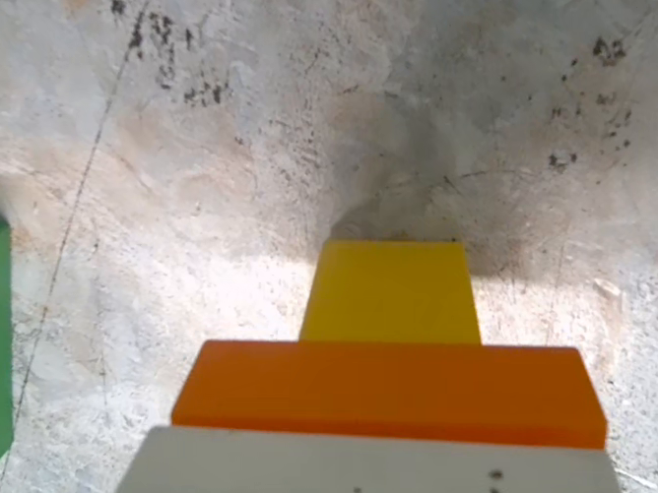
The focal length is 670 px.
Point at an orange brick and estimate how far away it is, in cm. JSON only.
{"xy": [303, 387], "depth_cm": 10.4}
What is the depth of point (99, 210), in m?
0.156
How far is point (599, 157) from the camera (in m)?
0.140
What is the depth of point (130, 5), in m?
0.139
